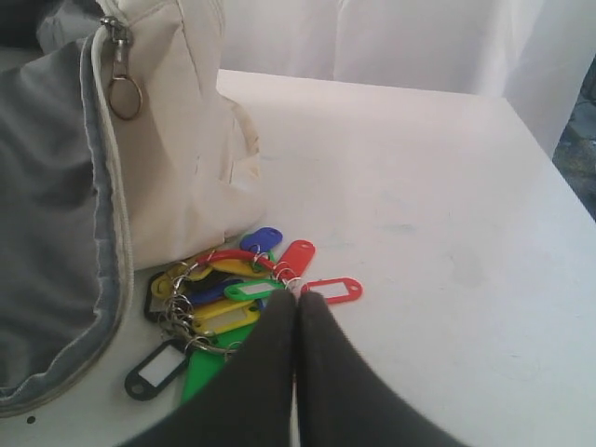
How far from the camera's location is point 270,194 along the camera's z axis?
0.46 metres

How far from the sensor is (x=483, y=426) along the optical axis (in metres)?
0.27

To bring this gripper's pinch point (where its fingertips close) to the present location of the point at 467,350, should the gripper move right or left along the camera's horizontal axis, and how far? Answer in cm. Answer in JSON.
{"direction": "right", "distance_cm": 11.8}

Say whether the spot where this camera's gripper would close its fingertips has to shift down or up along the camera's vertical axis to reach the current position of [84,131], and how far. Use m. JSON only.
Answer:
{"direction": "up", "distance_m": 0.074}

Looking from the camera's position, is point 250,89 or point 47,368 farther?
point 250,89

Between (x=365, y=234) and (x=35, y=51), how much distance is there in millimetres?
379

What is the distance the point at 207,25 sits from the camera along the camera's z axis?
0.32 meters

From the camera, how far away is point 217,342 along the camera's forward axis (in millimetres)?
302

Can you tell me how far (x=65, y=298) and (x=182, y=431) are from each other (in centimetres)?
21.2

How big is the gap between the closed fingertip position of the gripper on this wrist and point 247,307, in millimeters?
206

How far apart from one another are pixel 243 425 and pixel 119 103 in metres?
0.28

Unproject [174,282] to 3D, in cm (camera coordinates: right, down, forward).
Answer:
(-8.7, 5.6, 32.8)

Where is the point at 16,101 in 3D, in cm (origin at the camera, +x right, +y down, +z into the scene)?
(-17.8, -6.5, 29.4)

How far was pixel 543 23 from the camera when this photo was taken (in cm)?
68.7

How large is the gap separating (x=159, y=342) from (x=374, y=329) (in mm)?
148

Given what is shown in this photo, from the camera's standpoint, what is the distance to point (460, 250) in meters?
0.40

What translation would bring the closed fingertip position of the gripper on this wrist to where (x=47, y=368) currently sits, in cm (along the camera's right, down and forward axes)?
(-11.8, 4.6, 10.0)

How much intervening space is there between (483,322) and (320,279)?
0.12 meters

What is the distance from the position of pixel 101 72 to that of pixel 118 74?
0.01 m

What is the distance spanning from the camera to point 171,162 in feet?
0.99

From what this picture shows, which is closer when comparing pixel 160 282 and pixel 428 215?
pixel 160 282

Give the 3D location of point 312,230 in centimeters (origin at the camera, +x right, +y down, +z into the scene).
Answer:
(1.4, 2.4, 41.2)

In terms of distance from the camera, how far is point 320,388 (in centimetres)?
7.5

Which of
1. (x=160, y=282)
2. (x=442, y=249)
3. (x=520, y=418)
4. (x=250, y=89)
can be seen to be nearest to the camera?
(x=520, y=418)

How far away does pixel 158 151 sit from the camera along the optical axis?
301 mm

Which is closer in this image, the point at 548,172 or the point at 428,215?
the point at 428,215

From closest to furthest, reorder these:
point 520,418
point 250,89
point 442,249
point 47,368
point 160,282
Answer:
point 47,368, point 520,418, point 160,282, point 442,249, point 250,89
